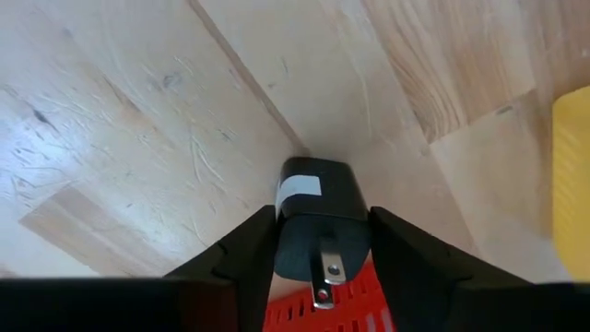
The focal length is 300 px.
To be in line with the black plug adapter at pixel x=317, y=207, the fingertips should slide 0.3 centimetres left.
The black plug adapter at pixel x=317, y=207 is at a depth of 9.6 centimetres.
